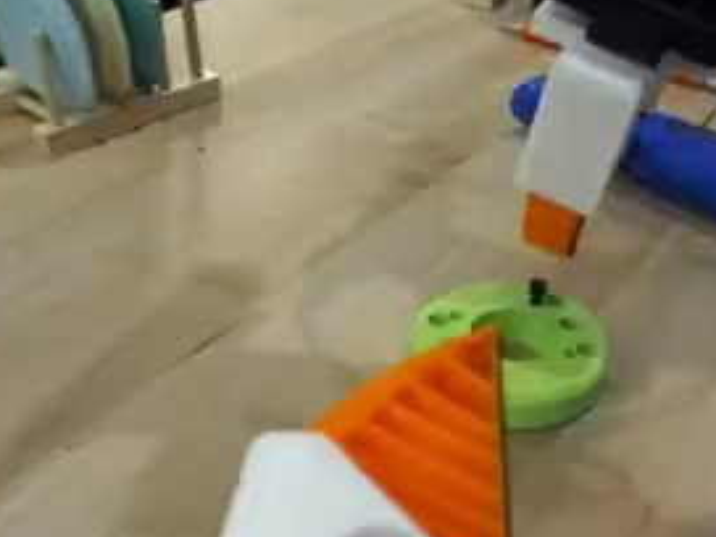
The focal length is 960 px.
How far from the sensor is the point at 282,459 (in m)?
0.163

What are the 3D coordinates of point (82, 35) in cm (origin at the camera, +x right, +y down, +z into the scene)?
(-15.1, -13.0, 57.5)

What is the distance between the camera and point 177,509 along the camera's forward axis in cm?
37.1

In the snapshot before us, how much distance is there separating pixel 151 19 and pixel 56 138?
0.296 ft

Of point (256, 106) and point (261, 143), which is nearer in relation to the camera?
point (261, 143)

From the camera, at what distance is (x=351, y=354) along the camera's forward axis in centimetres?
44.8

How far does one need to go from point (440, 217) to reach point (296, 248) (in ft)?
0.286

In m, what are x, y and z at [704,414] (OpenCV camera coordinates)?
(0.155, 0.065, 0.411)

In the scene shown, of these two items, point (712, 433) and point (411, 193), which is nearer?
point (712, 433)

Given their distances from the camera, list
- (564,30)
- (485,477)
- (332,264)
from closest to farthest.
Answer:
(485,477)
(564,30)
(332,264)

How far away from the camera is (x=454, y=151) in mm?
619

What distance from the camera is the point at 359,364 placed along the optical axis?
43.9 centimetres

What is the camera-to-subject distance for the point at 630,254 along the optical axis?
52.0cm

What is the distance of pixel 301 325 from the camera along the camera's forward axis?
0.465 meters

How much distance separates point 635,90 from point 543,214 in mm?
72

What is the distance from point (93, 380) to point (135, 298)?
0.199ft

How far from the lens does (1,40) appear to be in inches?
24.53
